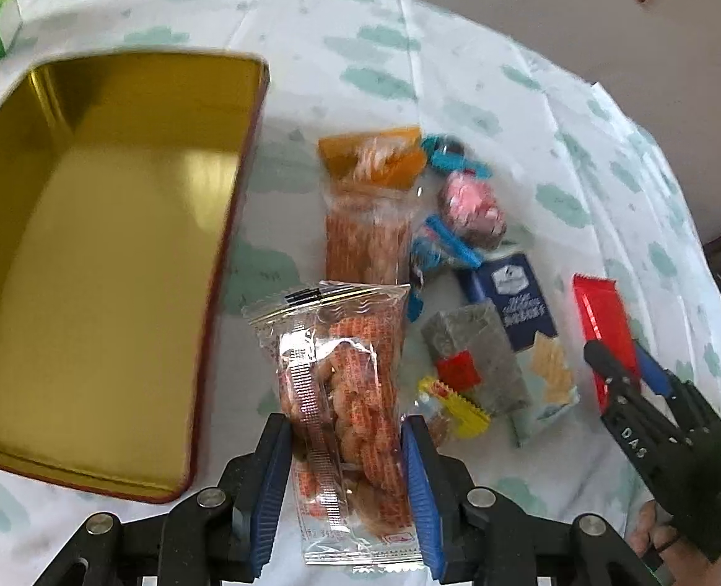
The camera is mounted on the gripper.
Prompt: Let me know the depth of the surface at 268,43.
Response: Somewhere near 280 mm.

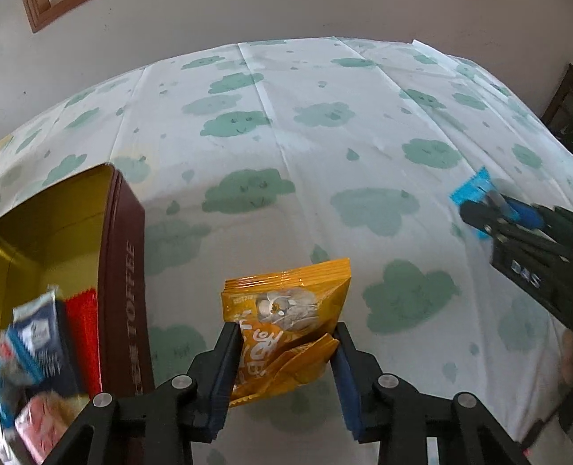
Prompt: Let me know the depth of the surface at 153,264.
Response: Somewhere near 170 mm.

